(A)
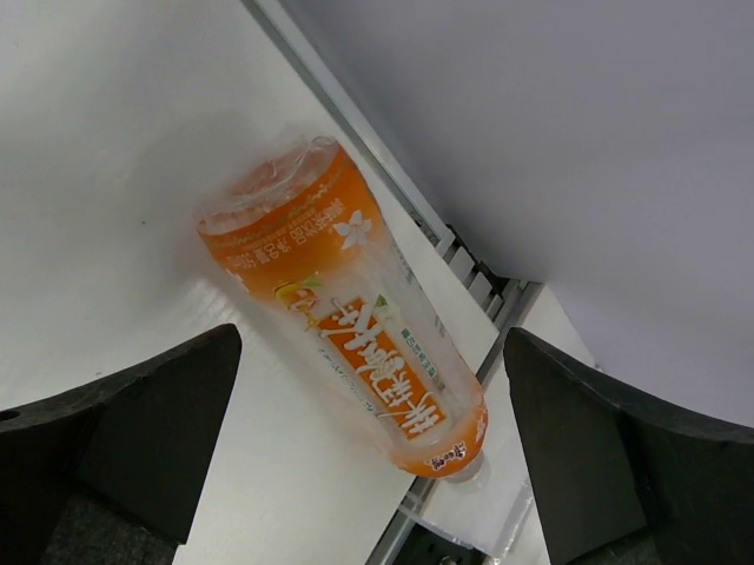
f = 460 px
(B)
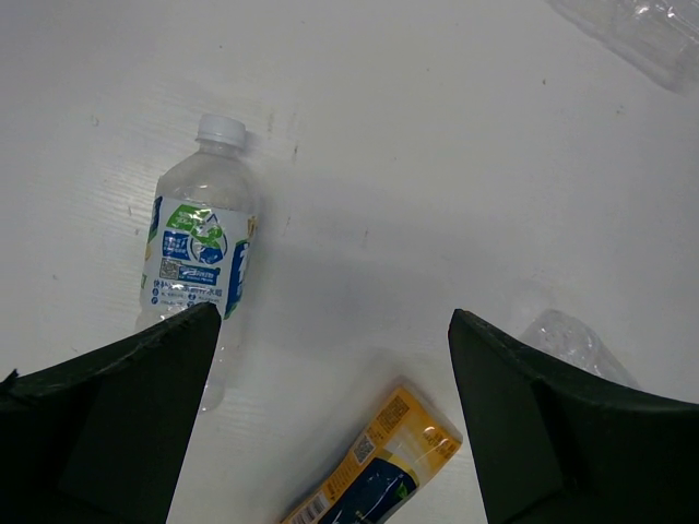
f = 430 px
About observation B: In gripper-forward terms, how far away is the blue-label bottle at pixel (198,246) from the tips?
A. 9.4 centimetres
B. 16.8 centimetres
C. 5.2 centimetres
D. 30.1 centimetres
A. 9.4 centimetres
